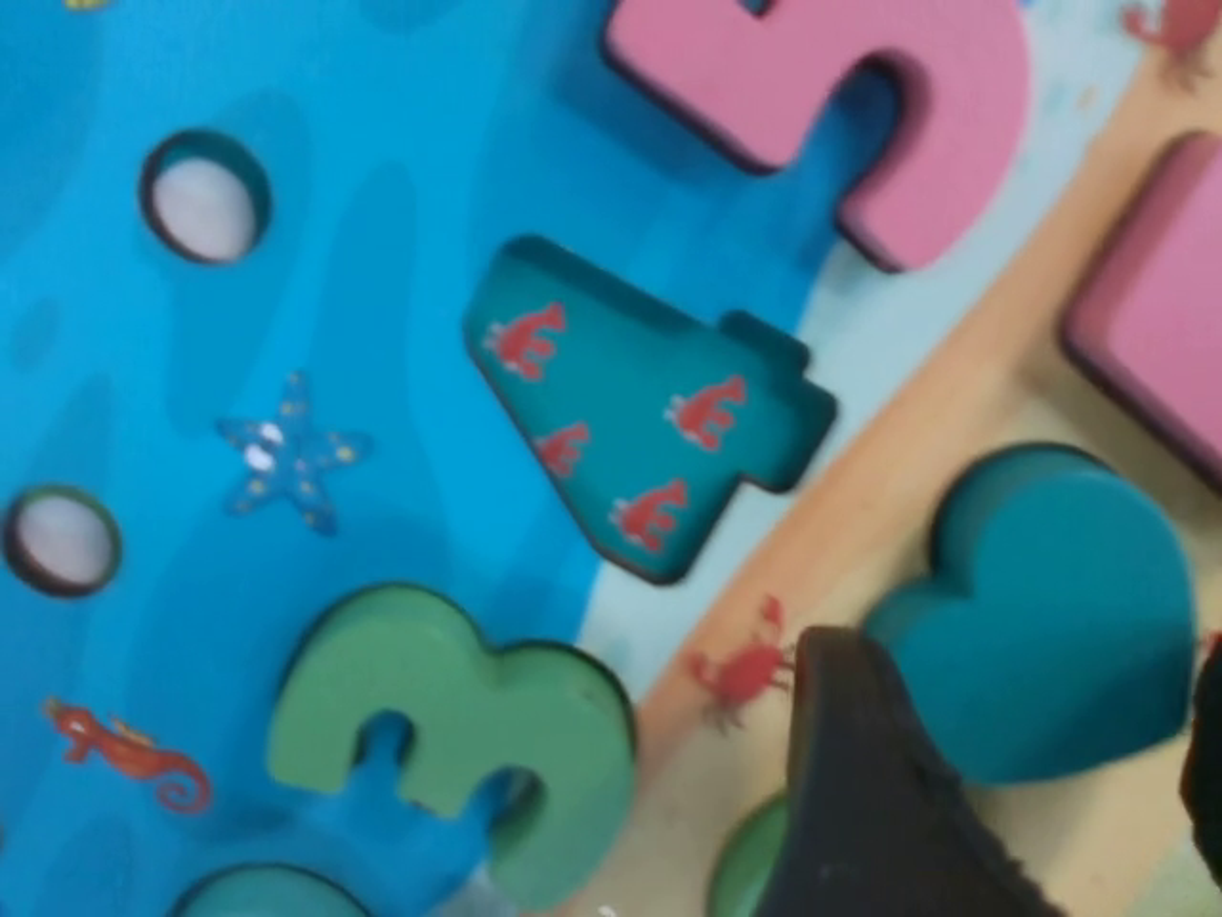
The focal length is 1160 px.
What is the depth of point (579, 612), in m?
0.12
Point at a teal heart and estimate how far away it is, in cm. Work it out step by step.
Position in the image: (1041, 648)
Endpoints: (959, 479), (1126, 754)
Apparent size = sqrt((1126 - 959)^2 + (754 - 479)^2) = 322 px
Actual size ≈ 3.4 cm
Distance = focal length * actual size / apparent size = 1160 * 3.4 / 322 = 12.2 cm
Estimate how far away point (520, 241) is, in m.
0.11
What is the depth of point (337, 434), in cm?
11.7
